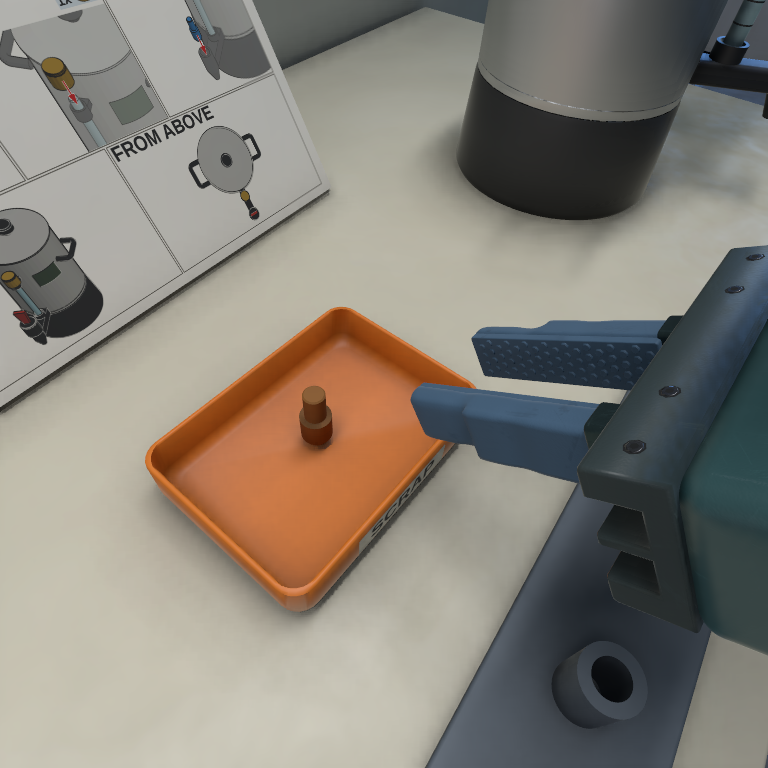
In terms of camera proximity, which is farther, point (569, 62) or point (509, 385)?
point (569, 62)

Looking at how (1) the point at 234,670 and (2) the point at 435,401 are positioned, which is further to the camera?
(1) the point at 234,670

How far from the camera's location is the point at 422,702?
0.223 m

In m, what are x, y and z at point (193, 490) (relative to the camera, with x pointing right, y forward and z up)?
(-0.100, 0.275, -0.056)

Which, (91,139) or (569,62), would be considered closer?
(91,139)

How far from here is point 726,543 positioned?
0.098 m

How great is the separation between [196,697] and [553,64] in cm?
43.8

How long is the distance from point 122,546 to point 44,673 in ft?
0.190

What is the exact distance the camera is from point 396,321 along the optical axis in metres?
0.364

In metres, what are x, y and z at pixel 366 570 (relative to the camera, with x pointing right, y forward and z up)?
(-0.009, 0.256, -0.091)

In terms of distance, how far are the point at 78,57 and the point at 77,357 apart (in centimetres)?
17.7

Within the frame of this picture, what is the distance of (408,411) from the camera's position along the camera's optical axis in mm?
313

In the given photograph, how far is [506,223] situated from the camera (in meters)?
0.444

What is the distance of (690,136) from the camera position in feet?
1.841

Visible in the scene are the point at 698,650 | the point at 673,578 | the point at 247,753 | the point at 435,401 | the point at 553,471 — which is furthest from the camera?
the point at 698,650

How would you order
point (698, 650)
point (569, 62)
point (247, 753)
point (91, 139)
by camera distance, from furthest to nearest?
1. point (569, 62)
2. point (91, 139)
3. point (698, 650)
4. point (247, 753)

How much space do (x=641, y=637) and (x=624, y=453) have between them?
17.2cm

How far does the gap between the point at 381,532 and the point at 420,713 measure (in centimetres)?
8.1

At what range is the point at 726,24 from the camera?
2.693 metres

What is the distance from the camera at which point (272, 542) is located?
260 millimetres

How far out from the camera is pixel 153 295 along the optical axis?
0.353 m

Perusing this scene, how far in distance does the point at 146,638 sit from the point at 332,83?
58.6 centimetres

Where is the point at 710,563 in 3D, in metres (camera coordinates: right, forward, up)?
(0.065, 0.104, -0.036)
